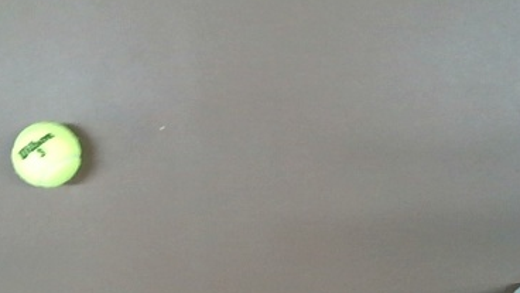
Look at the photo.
- The tennis ball width?
[a] 14.8 cm
[b] 3.2 cm
[c] 1.5 cm
[d] 6.9 cm
- [d] 6.9 cm
- Range to the tennis ball?
[a] 107.1 cm
[b] 207.3 cm
[c] 55.4 cm
- [c] 55.4 cm
